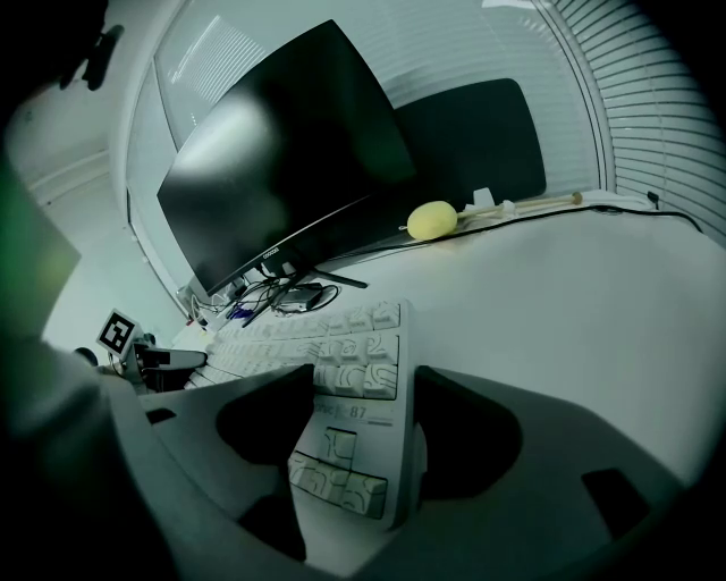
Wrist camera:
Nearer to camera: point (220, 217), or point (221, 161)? point (221, 161)
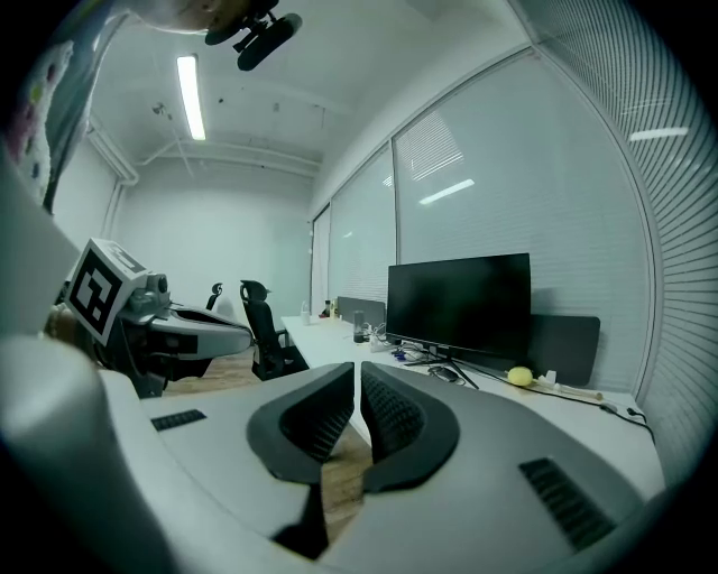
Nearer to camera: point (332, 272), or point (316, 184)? point (332, 272)
